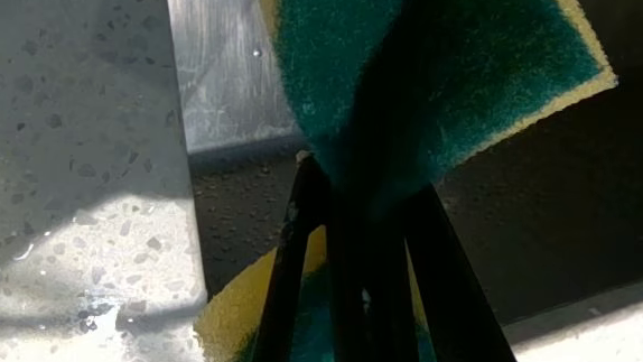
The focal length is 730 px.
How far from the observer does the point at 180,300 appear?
0.206 m

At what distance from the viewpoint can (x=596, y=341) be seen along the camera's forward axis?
28.8 cm

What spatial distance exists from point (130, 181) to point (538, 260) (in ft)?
0.672

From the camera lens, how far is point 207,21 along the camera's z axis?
402 mm

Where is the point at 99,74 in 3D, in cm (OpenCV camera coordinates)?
(-5.5, -2.6, 17.6)

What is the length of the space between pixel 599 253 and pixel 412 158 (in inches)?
10.13

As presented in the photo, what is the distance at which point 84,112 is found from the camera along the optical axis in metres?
0.178

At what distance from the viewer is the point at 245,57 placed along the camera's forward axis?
41.9 cm

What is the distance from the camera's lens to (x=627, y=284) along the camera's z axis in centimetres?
30.8

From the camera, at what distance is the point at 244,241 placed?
0.350 metres

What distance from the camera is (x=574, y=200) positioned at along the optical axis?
1.236ft

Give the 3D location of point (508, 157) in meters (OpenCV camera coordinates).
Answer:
(0.105, -0.013, 0.424)

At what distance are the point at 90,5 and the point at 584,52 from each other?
0.121 metres

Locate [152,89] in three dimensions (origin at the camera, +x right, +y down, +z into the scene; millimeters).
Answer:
(-43, -23, 183)

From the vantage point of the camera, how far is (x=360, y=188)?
0.342ft

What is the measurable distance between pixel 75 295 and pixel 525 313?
179 millimetres
